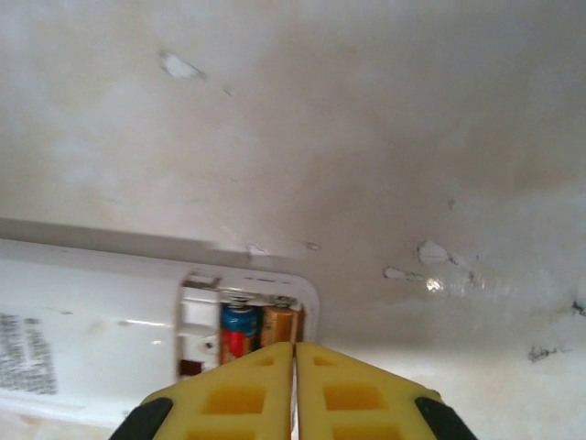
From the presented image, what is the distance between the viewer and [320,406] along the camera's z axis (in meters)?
0.061

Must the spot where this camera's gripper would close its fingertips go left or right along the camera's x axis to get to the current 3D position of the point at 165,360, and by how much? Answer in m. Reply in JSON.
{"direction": "left", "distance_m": 0.034}

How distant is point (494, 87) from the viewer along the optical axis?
0.083 metres

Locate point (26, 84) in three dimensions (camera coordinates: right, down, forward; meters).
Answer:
(-0.073, -0.038, 0.097)

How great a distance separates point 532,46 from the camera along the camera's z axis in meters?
0.080

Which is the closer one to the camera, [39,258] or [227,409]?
[227,409]

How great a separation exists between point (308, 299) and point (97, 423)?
74 mm

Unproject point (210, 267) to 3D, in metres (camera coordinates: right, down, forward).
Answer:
(-0.024, 0.012, 0.103)

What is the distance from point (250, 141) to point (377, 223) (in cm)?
4.0

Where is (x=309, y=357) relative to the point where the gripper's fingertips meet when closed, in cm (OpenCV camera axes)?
(0.3, -0.6, -1.3)

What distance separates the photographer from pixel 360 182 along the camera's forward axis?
0.093 m

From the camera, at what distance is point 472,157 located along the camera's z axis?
0.088 metres

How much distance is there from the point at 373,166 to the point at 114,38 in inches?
2.89

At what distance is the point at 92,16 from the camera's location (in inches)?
3.54

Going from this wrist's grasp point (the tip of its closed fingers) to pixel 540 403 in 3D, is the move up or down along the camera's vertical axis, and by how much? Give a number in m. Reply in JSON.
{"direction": "down", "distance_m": 0.017}

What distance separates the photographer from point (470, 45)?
0.268ft

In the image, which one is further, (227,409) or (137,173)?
(137,173)

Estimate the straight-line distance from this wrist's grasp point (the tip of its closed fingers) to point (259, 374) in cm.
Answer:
2.3

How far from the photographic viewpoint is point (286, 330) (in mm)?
95

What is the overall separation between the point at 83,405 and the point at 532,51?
5.84 inches

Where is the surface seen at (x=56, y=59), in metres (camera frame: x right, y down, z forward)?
(-0.063, -0.043, 0.094)

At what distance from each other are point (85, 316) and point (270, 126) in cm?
7.0

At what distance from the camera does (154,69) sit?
92 millimetres

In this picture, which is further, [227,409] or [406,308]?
[406,308]

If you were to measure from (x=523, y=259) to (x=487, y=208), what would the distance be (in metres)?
0.017
